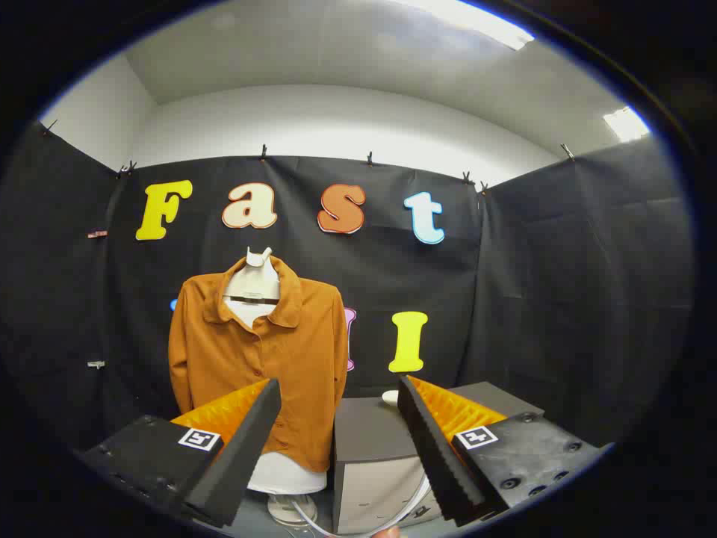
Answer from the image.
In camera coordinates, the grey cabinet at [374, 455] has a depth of 33.6 cm.
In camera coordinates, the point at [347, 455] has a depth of 33.6 cm.
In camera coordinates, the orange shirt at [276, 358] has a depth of 48.3 cm.
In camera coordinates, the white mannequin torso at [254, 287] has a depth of 51.7 cm.
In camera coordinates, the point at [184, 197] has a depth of 84.4 cm.
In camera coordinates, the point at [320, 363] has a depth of 49.7 cm.
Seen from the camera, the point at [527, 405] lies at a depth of 43.1 cm.
